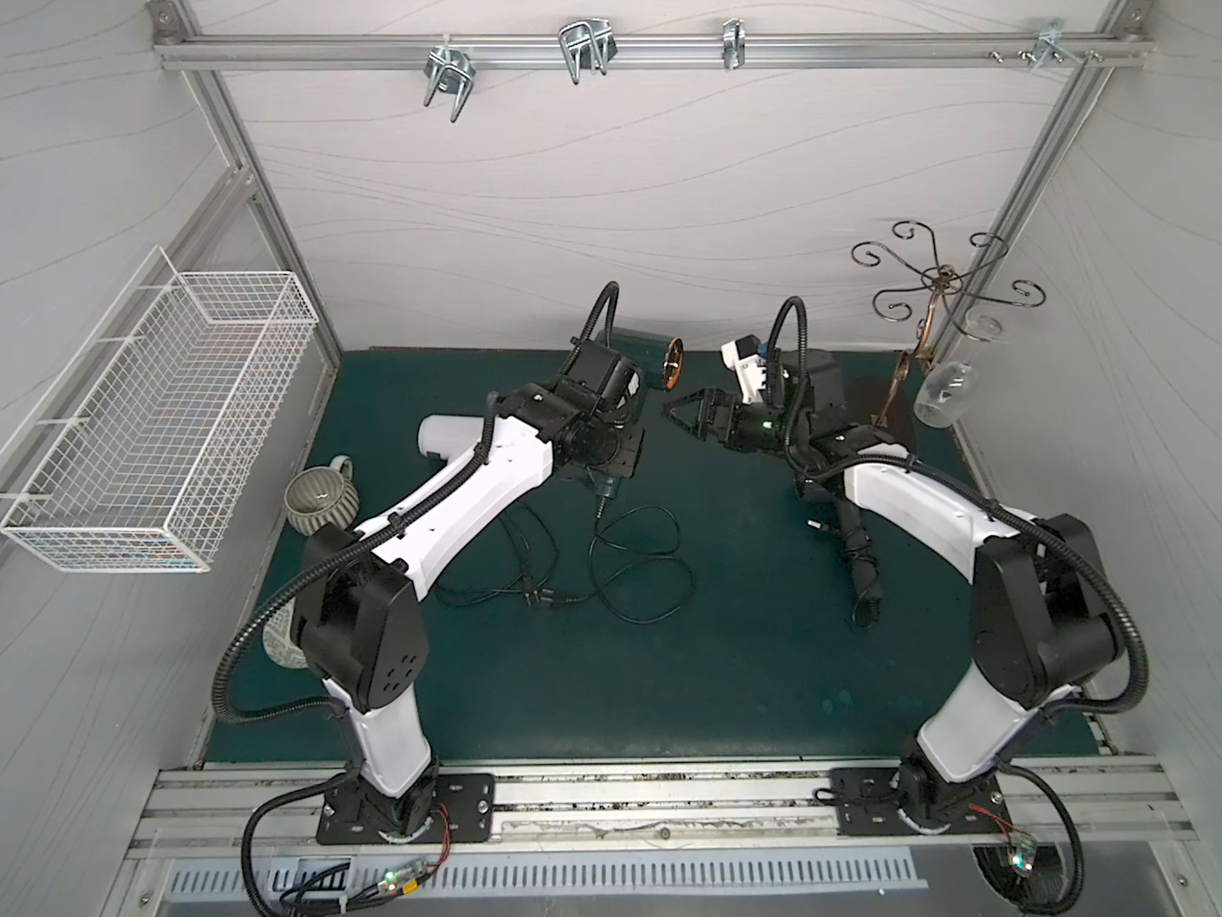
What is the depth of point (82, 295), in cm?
68.5
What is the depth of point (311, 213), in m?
1.031
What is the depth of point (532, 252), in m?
1.096
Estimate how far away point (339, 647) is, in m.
0.482
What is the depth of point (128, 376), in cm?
69.4
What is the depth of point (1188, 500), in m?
0.742
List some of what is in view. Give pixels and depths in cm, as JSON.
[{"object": "green dryer black cord", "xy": [548, 601], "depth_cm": 91.4}, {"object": "metal bolt bracket", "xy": [1050, 43], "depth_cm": 78.2}, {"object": "clear wine glass", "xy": [944, 390], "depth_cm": 87.4}, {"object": "small metal clamp", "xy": [733, 48], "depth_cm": 80.0}, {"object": "metal u-bolt bracket", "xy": [588, 44], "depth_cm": 79.0}, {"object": "white vent strip", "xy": [279, 877], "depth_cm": 71.2}]
